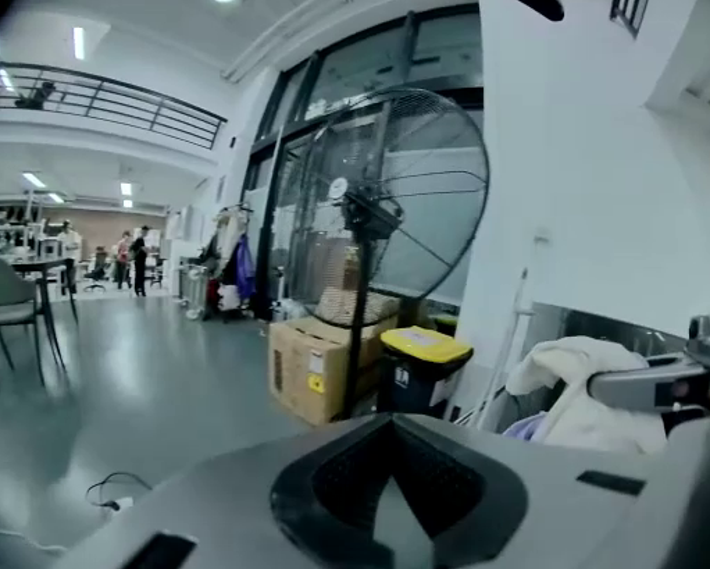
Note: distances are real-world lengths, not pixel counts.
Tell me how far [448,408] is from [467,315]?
1.919 feet

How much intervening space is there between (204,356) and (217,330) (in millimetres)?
771

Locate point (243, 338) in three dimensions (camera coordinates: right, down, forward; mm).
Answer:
(-1230, 564, 2168)

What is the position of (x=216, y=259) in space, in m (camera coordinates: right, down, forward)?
(-2.271, -0.445, 3.223)

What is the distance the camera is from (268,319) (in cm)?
289.8

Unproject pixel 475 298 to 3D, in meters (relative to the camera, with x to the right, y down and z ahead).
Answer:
(0.678, 0.068, 1.061)

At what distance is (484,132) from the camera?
1.042 m

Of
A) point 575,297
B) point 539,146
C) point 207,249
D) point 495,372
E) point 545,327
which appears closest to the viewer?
point 545,327

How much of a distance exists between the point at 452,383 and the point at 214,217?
3.856 metres

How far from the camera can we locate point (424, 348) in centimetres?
88.6

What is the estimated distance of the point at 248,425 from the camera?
36.60 inches

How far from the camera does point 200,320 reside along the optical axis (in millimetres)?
2523

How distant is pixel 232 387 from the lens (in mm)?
1250

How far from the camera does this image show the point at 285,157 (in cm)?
283.2

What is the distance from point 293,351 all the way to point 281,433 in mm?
436

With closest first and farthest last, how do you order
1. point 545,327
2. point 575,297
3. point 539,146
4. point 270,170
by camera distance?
1. point 545,327
2. point 575,297
3. point 539,146
4. point 270,170

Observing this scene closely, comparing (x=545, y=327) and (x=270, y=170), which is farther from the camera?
(x=270, y=170)

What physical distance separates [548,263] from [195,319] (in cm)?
364.1

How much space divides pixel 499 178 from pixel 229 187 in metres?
3.928

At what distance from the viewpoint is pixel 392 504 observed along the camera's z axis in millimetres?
547

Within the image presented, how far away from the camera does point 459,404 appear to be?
101.5cm

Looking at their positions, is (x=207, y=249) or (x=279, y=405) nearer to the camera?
(x=279, y=405)
